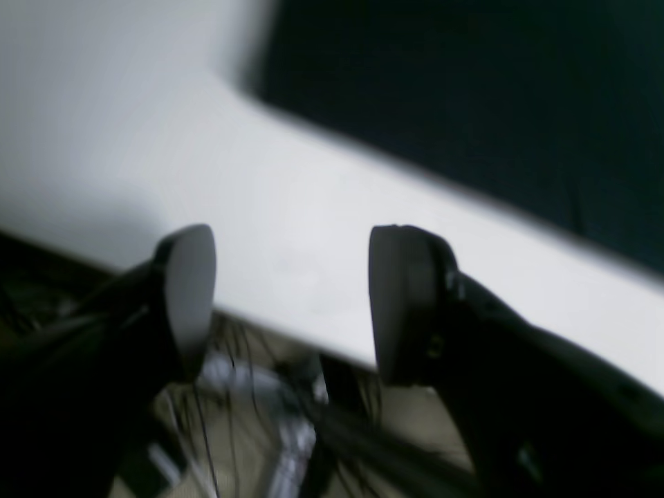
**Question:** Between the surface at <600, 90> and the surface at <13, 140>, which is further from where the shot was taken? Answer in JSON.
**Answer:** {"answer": "surface at <600, 90>"}

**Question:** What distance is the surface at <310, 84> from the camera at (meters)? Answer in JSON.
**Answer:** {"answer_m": 0.218}

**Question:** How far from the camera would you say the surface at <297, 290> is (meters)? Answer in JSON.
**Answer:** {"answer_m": 0.206}

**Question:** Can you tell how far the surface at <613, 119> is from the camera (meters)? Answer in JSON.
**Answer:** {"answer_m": 0.317}

